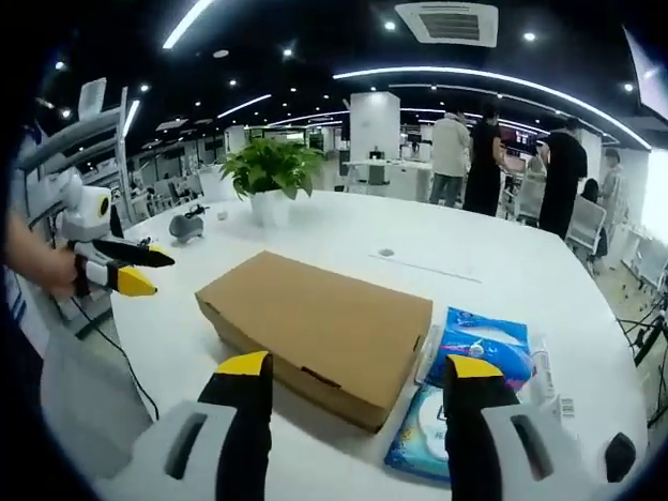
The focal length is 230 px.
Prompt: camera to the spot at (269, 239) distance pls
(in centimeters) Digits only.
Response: 67.7

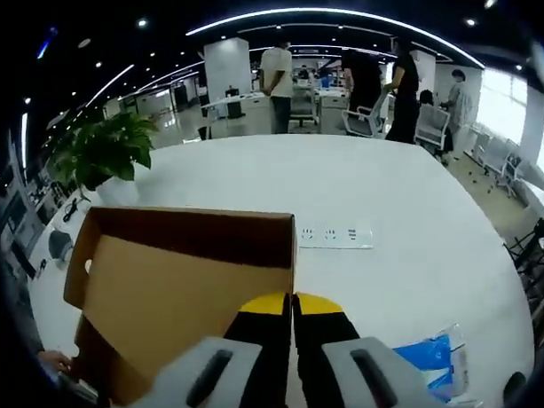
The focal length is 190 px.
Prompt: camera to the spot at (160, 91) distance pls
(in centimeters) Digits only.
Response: 463.8

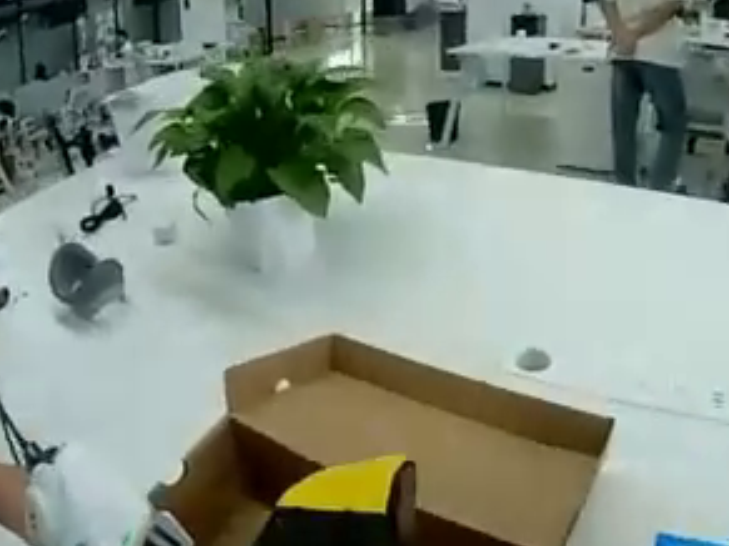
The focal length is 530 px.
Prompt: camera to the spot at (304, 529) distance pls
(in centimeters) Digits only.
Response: 8.9

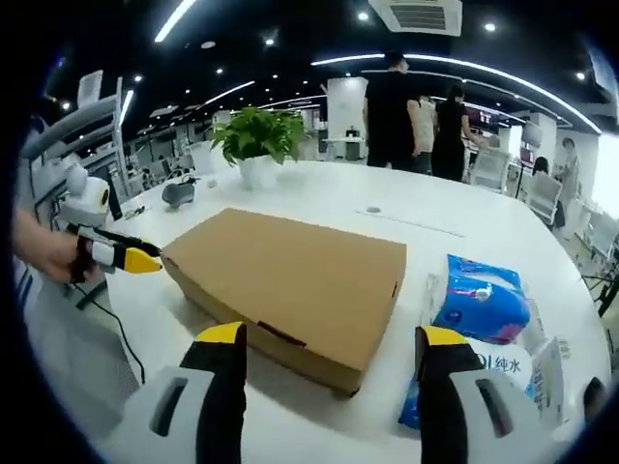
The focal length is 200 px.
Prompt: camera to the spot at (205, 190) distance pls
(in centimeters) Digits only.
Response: 79.5

